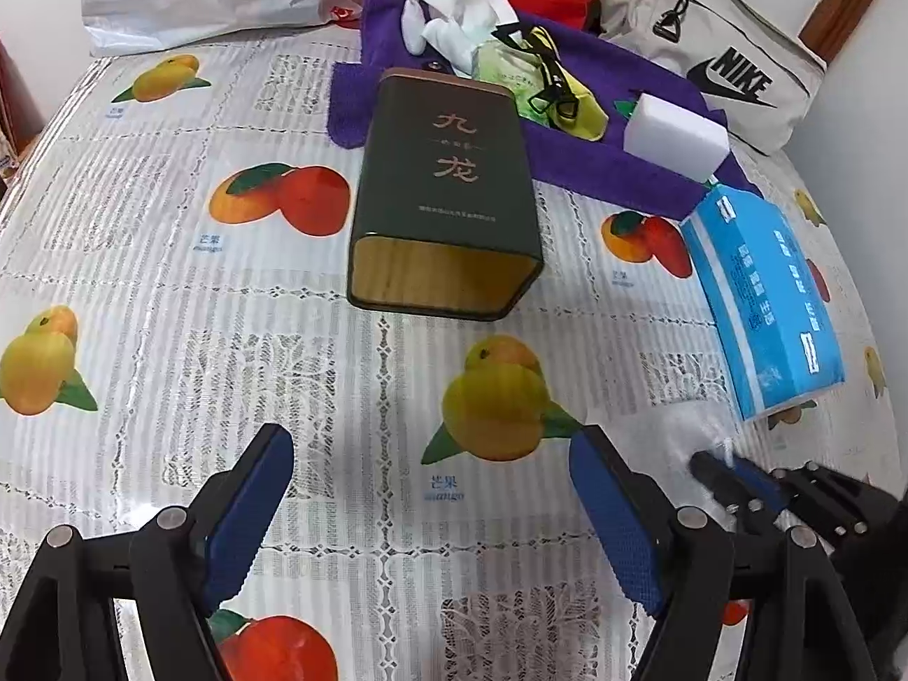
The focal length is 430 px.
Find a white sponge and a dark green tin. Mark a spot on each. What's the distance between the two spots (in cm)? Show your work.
White sponge: at (676, 135), depth: about 27.2 cm
Dark green tin: at (445, 195), depth: about 17.0 cm
Difference across the image: about 20.6 cm
Depth difference = 27.2 - 17.0 = 10.2 cm
Straight-line distance = sqrt(difference across the image^2 + depth difference^2) = sqrt(20.6^2 + 10.2^2) = 23.0 cm
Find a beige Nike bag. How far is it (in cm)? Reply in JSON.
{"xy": [718, 55], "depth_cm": 33.5}
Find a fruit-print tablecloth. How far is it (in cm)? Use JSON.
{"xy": [193, 320], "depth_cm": 18.9}
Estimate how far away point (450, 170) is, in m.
0.177
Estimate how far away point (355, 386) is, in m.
0.192
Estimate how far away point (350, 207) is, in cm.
23.6
